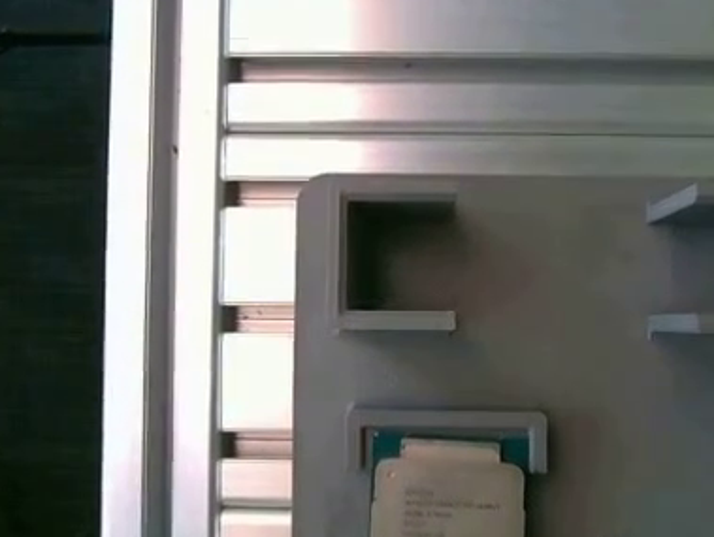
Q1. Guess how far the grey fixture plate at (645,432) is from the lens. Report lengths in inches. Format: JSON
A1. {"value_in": 8.7}

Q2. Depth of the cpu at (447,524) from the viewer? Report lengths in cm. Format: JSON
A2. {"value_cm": 20.7}

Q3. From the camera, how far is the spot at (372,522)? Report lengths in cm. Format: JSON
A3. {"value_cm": 20.9}

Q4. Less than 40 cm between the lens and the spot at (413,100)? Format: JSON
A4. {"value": true}

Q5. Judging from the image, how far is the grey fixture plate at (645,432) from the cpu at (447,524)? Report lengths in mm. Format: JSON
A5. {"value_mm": 67}

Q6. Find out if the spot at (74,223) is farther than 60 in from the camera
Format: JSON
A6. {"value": false}

